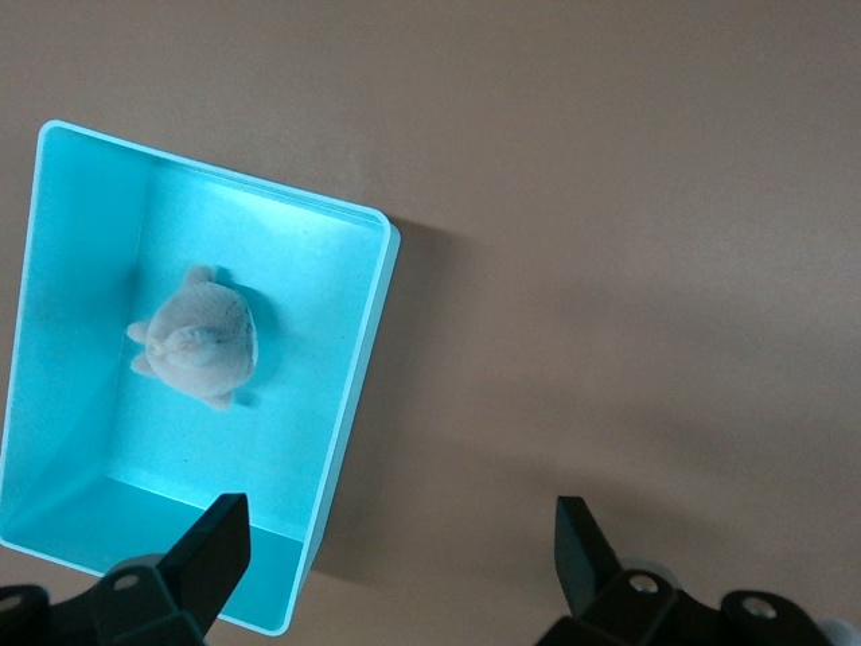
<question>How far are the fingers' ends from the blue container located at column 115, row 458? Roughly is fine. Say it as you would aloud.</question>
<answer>forty-four centimetres</answer>
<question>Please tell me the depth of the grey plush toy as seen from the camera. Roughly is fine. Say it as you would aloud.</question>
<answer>thirty-seven centimetres</answer>
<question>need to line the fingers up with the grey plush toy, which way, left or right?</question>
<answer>left</answer>
